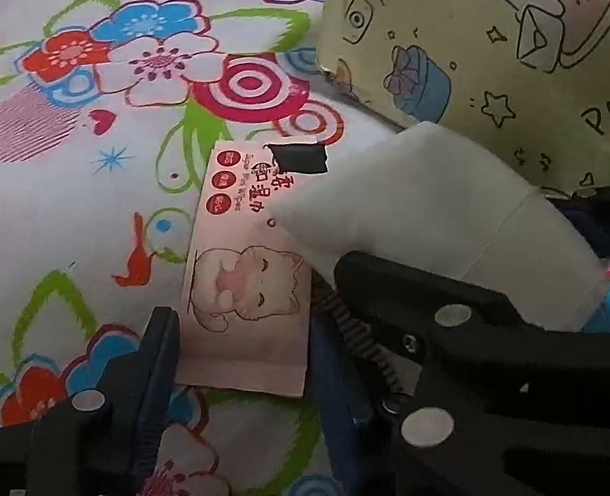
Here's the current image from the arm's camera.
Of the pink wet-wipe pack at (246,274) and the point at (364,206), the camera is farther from the pink wet-wipe pack at (246,274).
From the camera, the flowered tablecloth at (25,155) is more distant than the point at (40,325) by 1.6 inches.
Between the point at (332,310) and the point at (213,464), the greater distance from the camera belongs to the point at (332,310).
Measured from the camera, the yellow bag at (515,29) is 4.3 inches away.
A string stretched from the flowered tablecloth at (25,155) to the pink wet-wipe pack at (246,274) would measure 4.9 inches.
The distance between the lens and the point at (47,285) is 5.3 inches.
